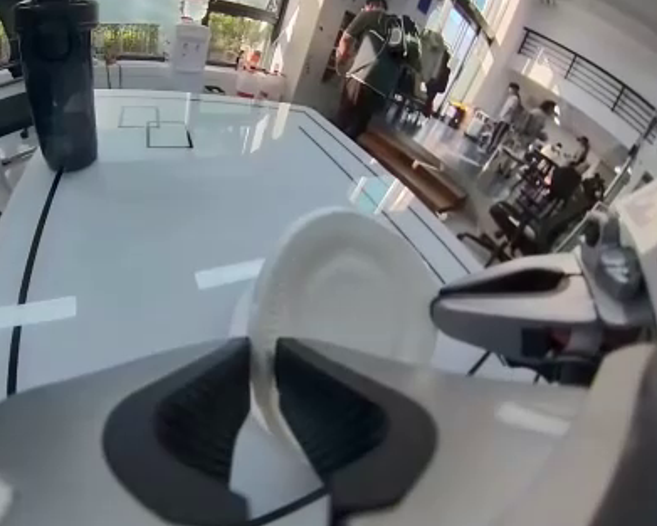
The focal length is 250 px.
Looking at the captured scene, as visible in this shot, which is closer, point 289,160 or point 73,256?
point 73,256

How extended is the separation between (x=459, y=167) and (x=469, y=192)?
2.438 feet

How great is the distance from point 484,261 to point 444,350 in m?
2.308

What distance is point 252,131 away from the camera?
1.312 feet

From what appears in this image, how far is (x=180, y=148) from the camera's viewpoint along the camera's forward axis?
11.25 inches

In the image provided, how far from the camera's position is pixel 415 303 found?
0.556ft

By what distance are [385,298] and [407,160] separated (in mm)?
2866

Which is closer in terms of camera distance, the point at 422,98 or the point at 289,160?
the point at 289,160

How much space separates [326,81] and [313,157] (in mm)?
2696

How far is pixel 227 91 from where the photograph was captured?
2082 millimetres

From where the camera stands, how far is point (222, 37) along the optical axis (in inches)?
75.68

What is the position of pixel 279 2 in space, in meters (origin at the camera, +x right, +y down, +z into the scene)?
(-0.357, -2.901, 1.903)

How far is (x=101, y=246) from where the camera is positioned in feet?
0.529

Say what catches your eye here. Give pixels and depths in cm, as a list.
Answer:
- black bottle (56,76): 9.9 cm

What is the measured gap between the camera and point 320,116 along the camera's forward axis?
23.61 inches

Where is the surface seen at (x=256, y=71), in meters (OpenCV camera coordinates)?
(-0.694, -2.084, 2.178)

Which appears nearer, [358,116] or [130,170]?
[130,170]

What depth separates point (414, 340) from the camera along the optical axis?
6.53 inches
